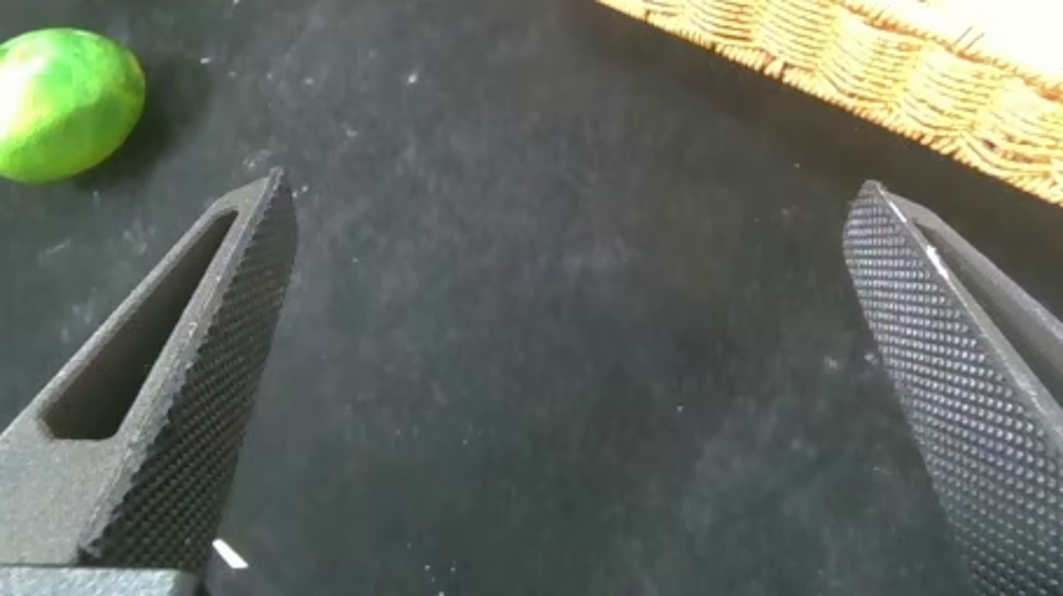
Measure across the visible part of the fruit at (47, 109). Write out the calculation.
Actual size ≈ 6.9 cm
Opposite edges: (47, 29), (47, 183)
Size in the image = 183 - 29 = 154 px
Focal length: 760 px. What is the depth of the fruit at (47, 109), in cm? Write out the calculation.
Depth = focal length * actual size / size in the image = 760 * 6.9 / 154 = 34.1 cm
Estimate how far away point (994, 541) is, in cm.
8.3
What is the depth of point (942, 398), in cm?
9.4
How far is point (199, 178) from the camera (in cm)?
35.5
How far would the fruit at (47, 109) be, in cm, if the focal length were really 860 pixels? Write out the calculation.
Depth = focal length * actual size / size in the image = 860 * 6.9 / 154 = 38.5 cm
